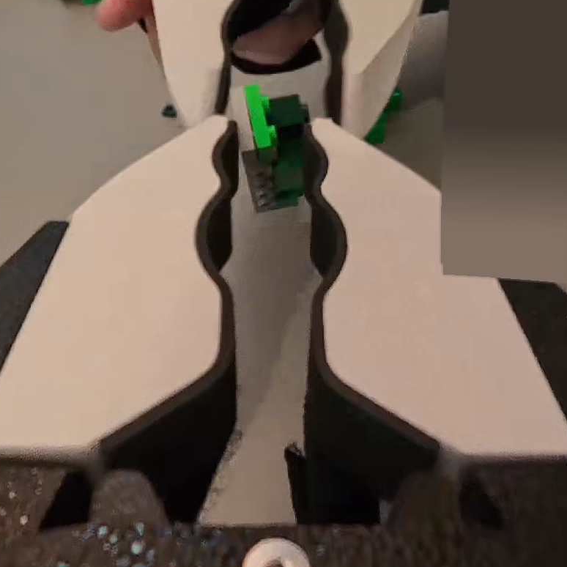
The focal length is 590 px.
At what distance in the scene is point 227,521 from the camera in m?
0.219

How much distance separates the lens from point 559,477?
6.7 centimetres

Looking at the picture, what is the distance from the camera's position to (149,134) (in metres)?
0.324

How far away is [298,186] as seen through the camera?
14.7 centimetres

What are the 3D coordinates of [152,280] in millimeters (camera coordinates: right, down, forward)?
(-19, -1, 85)

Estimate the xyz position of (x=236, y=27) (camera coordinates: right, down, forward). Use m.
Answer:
(-0.014, -0.073, 0.156)

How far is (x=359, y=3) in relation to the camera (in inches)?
5.99

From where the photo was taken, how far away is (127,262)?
3.44 inches

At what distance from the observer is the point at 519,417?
2.83 inches

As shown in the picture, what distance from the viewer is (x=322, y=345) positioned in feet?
0.256

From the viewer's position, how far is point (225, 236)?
0.106 metres

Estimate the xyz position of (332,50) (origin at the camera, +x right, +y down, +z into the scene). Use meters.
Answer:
(0.014, -0.067, 0.158)
